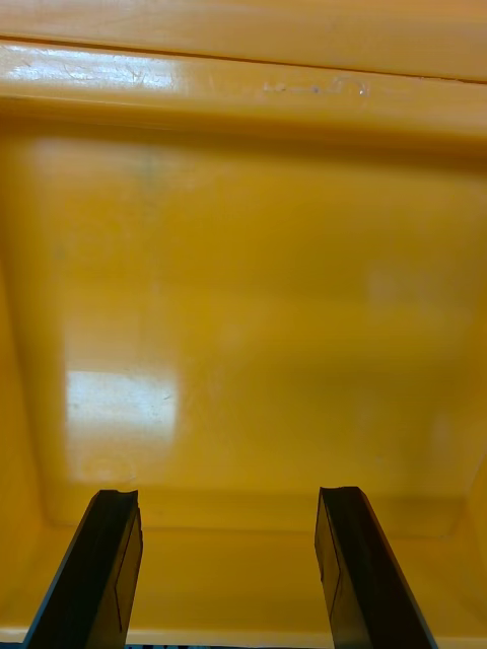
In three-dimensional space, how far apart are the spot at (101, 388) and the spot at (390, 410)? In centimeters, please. The distance is about 17.9 cm.
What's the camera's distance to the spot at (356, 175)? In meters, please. 0.192 m from the camera.
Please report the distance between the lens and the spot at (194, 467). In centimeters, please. The depth is 26.6 cm.
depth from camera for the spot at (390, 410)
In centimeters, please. Looks like 24.9 cm.
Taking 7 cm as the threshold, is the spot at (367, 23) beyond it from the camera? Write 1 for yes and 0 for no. 1
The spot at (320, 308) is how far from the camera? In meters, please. It's about 0.221 m away.
